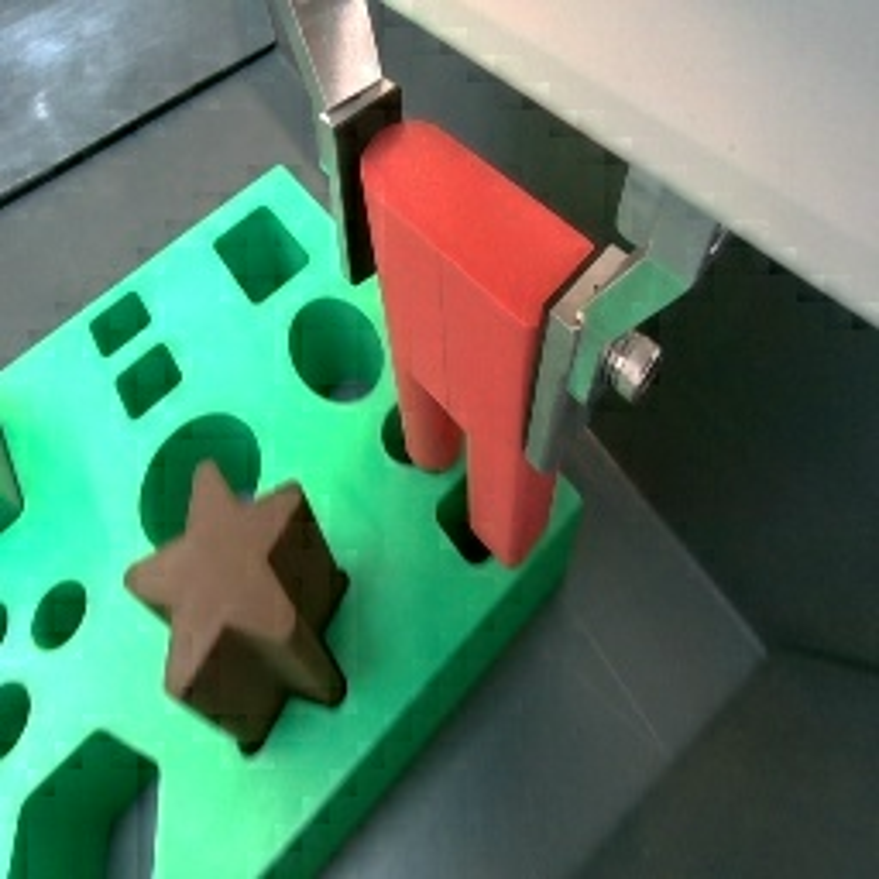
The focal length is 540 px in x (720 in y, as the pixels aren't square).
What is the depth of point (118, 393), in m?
0.252
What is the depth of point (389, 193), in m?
0.127
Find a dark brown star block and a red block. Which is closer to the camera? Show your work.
Dark brown star block: pixel (248, 592), depth ≈ 14.9 cm
Red block: pixel (472, 266), depth ≈ 11.6 cm
Compare the depths: 11.6 < 14.9
Closer to the camera: red block
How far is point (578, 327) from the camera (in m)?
0.106
